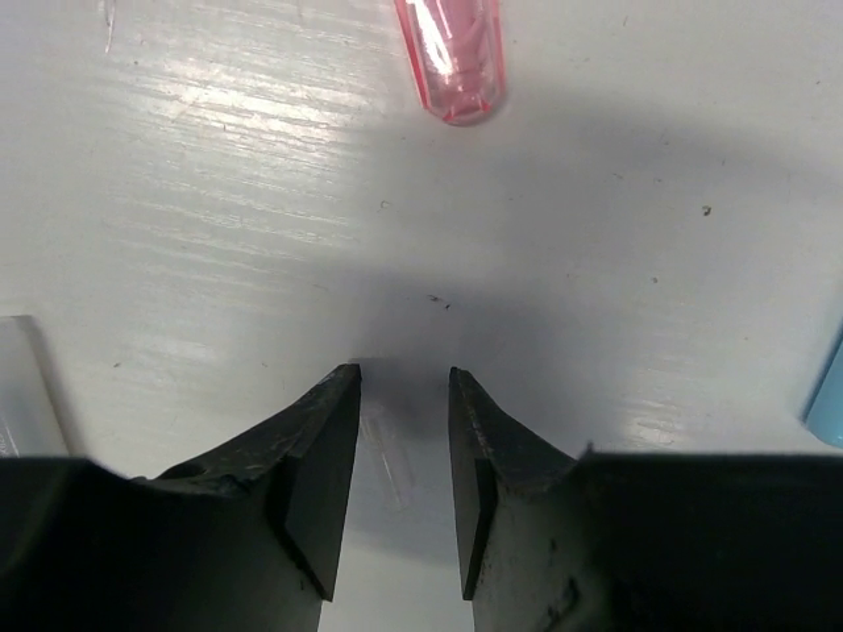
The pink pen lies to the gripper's right.
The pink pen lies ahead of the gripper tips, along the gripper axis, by 3.5 cm.
